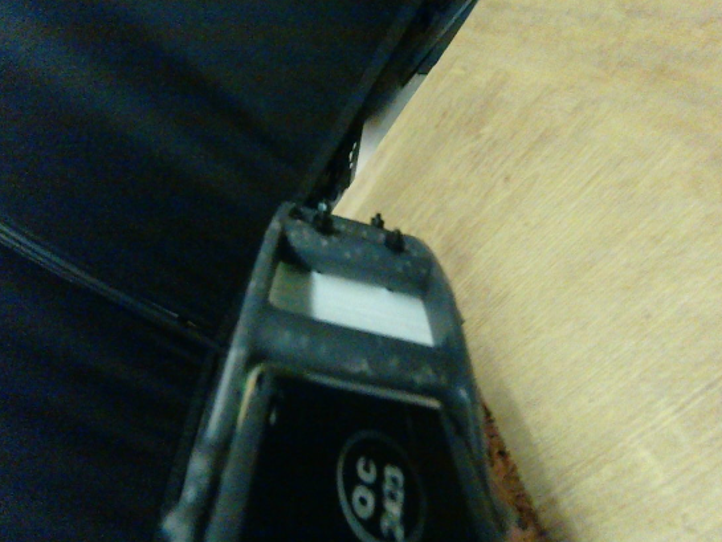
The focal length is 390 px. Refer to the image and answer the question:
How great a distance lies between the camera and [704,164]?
23.5 cm

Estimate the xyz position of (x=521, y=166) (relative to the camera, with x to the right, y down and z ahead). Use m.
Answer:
(0.144, -0.095, 0.358)

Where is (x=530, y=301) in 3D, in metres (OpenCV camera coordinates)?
(0.120, 0.022, 0.291)

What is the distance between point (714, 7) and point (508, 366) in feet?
0.97

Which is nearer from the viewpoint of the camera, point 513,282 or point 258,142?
point 513,282

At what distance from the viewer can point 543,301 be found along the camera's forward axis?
0.28m

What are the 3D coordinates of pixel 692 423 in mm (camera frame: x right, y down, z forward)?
(151, 69, 193)

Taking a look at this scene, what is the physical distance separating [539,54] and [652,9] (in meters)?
0.11

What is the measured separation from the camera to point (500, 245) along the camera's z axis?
1.102ft

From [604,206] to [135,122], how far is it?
1.975ft

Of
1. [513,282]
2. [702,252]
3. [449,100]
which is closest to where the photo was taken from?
[702,252]

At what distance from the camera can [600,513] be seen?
0.680 ft

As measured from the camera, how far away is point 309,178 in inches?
26.61

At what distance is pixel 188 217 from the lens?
627mm

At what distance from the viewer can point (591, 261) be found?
10.48 inches

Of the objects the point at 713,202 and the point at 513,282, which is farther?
the point at 513,282

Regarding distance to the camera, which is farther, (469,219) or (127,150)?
(127,150)

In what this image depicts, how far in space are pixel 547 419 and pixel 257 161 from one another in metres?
0.55

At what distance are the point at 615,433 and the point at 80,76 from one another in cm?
69.1

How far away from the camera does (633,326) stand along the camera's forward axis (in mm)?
230

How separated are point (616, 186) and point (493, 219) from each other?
0.10 metres

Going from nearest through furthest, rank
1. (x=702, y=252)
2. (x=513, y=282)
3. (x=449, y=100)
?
(x=702, y=252) < (x=513, y=282) < (x=449, y=100)

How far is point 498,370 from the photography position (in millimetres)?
289
